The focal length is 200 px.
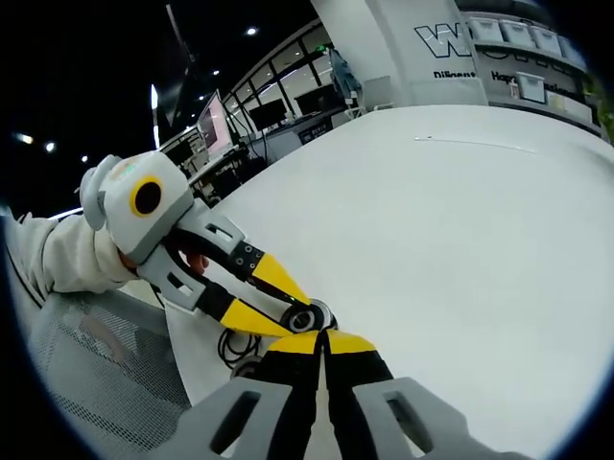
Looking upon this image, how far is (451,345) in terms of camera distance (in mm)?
94

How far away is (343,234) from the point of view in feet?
0.731

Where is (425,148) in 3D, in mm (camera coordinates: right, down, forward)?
(212, -170, 328)

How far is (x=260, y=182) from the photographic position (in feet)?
1.753

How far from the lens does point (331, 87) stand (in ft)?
7.483

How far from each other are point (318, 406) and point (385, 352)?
5.7cm

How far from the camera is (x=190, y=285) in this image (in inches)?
4.72

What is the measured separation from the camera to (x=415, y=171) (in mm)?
272

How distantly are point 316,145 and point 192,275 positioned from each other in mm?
633

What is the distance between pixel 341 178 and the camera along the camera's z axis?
0.343 meters

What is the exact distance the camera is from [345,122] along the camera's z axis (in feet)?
7.193

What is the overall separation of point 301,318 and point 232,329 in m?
0.049

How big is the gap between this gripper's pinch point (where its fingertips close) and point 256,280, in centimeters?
5.7

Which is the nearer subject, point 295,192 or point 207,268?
point 207,268

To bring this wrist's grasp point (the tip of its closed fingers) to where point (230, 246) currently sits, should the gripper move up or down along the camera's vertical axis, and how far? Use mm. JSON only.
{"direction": "up", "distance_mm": 54}

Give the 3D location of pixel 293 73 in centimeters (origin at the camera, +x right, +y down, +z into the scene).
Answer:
(-43.5, -308.6, 294.3)

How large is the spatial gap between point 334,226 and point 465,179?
0.191 meters

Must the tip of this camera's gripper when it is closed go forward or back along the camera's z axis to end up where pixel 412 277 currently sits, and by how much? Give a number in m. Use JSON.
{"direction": "forward", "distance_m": 0.022}

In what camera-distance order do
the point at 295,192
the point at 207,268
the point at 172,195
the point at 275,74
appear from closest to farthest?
the point at 172,195, the point at 207,268, the point at 295,192, the point at 275,74

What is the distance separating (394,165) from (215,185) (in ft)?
11.567

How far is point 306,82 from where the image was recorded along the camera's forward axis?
2975mm

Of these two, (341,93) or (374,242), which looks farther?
(341,93)

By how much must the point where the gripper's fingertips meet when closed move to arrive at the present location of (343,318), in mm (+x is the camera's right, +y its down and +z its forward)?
(17, 1, 19)

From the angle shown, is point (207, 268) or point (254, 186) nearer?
point (207, 268)

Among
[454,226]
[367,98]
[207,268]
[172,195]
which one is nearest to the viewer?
[172,195]

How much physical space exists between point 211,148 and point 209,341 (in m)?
0.870

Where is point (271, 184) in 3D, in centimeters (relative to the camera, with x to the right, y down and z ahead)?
(-10.6, -12.4, 47.4)
